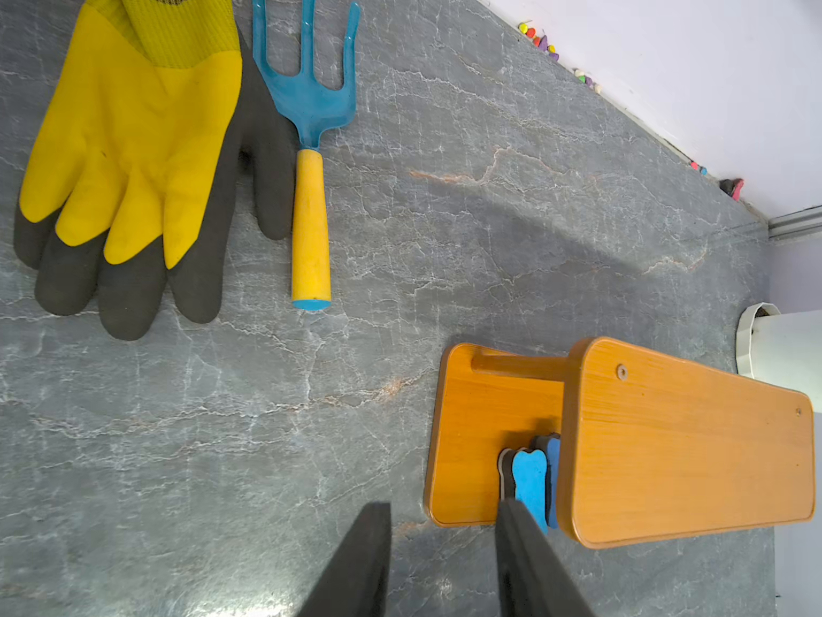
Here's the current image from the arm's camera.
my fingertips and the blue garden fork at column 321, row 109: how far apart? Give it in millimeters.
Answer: 265 mm from the fingertips.
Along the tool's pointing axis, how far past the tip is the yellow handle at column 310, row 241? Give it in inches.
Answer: Close to 6.7 in.
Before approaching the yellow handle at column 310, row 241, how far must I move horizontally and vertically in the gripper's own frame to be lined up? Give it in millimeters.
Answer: Go 83 mm to the left and 22 mm up.
